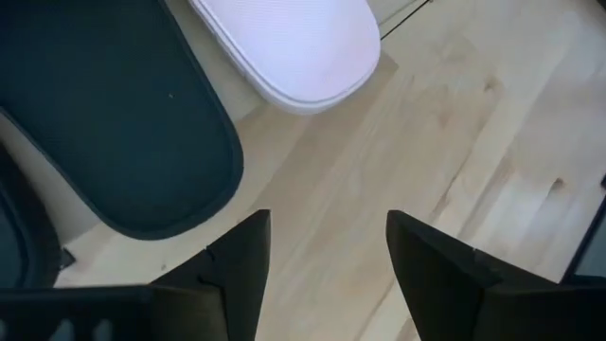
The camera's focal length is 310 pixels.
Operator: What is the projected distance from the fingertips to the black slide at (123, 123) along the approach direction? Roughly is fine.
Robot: The black slide at (123, 123) is 34 mm ahead.
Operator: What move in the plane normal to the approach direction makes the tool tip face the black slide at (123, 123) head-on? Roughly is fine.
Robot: Shift 89 mm to the left and 31 mm up.
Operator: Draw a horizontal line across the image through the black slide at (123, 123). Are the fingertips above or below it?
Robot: The fingertips appear below the black slide at (123, 123) in the image.
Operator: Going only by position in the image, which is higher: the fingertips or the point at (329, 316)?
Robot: In the image, the fingertips appear higher than the point at (329, 316).
